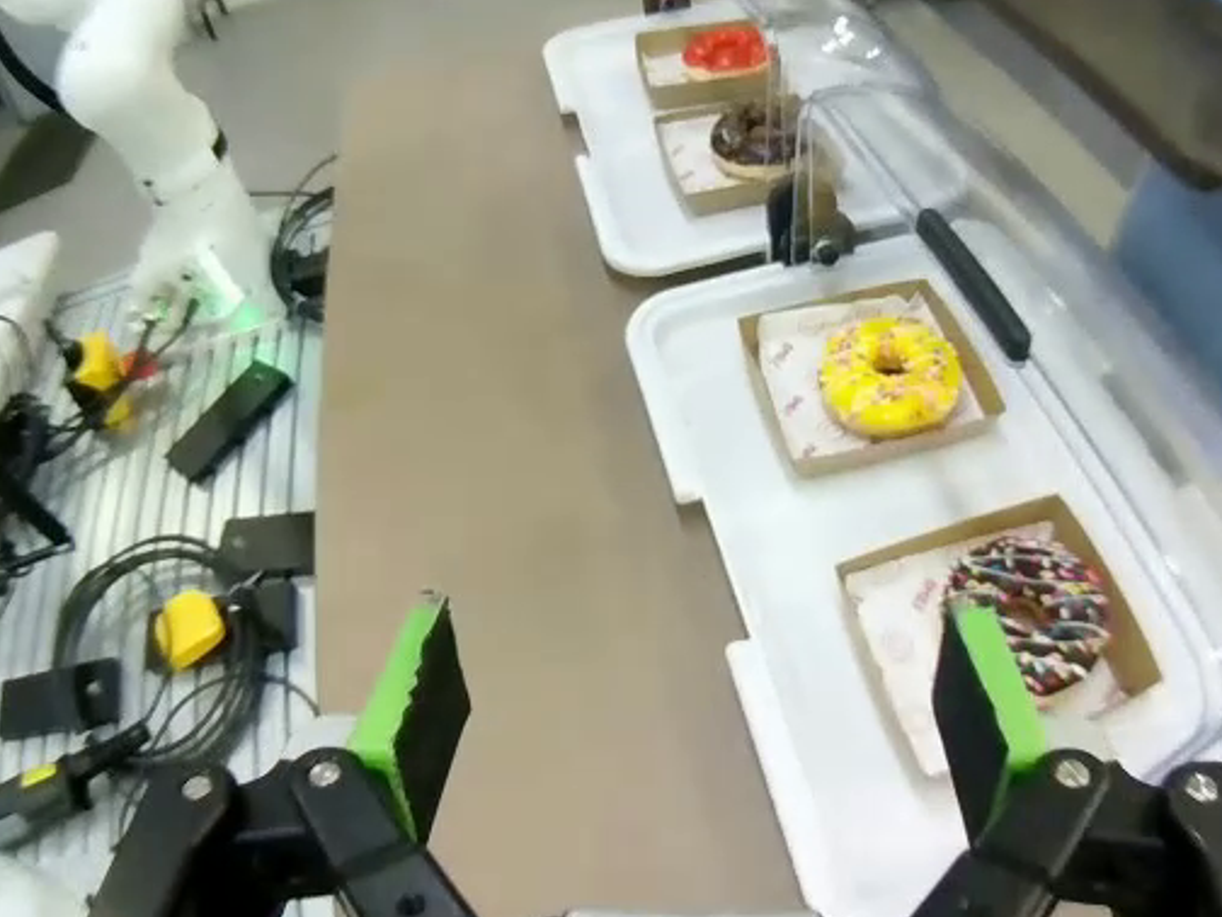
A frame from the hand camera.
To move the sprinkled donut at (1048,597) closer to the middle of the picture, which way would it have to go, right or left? left
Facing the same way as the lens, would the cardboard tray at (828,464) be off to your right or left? right
